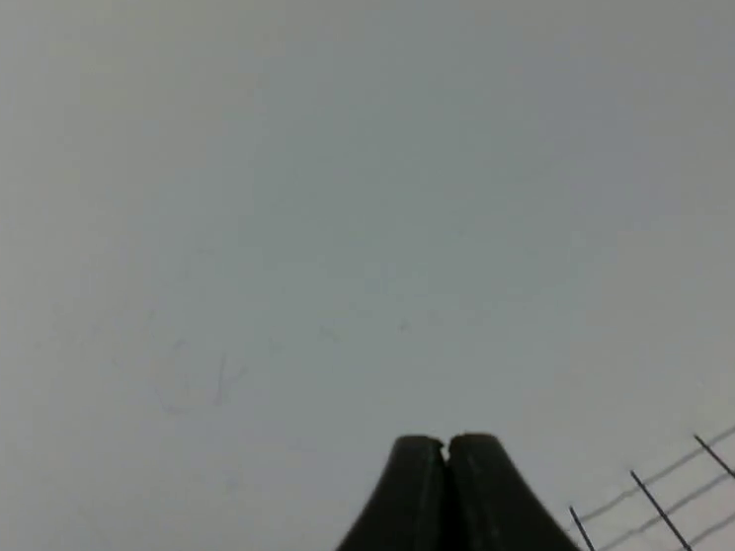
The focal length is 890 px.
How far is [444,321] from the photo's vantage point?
0.568 meters

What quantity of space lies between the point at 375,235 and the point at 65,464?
9.83 inches

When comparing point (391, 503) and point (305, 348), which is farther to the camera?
point (305, 348)

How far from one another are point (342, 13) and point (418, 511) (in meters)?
0.443

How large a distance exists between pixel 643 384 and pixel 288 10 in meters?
0.322

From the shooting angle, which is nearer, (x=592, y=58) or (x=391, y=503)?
(x=391, y=503)

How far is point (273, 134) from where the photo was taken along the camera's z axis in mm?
526

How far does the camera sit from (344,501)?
0.599 m

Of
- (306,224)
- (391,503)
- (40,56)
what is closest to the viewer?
(391,503)

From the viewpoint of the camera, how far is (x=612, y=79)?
527 mm

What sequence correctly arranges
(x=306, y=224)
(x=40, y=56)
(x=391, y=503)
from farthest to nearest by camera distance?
(x=306, y=224) → (x=40, y=56) → (x=391, y=503)

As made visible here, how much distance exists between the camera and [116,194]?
1.743ft

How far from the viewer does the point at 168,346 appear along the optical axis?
56.8 centimetres

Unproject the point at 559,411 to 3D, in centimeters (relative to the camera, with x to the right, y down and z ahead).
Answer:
(12.6, 8.9, 58.2)

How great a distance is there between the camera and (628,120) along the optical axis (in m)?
0.536

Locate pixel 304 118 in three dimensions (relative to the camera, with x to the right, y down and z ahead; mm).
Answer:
(-36, -92, 523)

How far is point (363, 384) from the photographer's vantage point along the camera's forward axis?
579 millimetres

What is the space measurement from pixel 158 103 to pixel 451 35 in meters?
0.171

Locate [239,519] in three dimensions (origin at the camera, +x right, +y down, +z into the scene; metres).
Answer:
(-0.085, 0.163, 0.603)

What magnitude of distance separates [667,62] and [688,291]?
14.5cm

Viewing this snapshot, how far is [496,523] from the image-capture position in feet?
0.297

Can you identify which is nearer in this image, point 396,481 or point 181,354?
point 396,481

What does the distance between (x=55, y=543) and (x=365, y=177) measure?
1.046 ft
